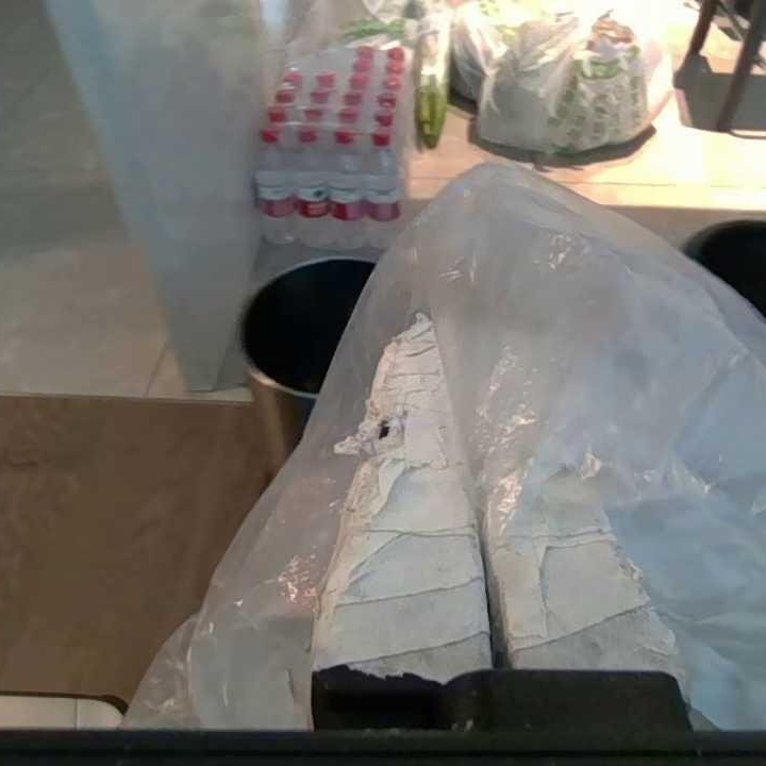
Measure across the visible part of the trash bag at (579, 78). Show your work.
Physical span ~ 38.3 cm
Endpoints: (479, 100), (669, 60)
Apparent span = sqrt((669 - 479)**2 + (100 - 60)**2) = 194 px
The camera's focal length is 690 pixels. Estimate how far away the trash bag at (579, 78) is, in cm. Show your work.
Distance = focal length * physical span / apparent span = 690 * 38.3 / 194 = 136.2 cm
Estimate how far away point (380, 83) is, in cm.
123.4
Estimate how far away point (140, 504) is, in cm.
88.5
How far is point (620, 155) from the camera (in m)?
1.451
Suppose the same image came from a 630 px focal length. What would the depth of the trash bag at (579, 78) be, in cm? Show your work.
Distance = focal length * physical span / apparent span = 630 * 38.3 / 194 = 124.4 cm
